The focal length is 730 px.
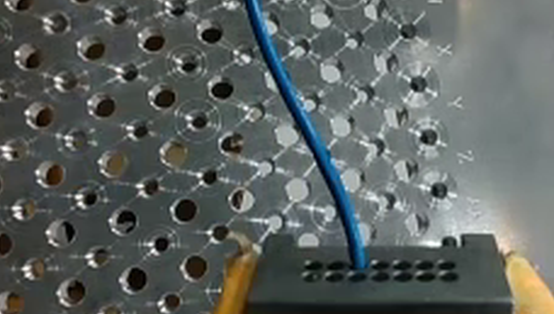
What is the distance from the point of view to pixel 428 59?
267 millimetres

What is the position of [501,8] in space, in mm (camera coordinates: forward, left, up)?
(270, -84, 56)

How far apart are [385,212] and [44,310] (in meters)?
0.12

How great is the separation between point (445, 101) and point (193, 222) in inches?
3.98

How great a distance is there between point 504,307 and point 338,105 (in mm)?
161

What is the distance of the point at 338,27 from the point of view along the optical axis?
0.872 ft

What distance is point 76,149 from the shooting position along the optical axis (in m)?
0.26

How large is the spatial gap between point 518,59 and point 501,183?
48 millimetres

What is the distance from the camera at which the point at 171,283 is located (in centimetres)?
25.5

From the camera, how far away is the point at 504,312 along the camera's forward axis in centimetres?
10.8

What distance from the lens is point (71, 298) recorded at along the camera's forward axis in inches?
10.04

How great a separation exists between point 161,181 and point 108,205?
0.063ft

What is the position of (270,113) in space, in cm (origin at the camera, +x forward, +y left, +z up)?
(26.2, 0.2, 1.5)

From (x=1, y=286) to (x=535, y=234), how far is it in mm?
186

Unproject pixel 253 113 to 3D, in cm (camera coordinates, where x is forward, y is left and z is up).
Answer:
(26.5, 0.8, 1.6)

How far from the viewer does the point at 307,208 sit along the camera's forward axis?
0.26 meters

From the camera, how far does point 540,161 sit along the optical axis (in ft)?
0.87

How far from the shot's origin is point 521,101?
267mm
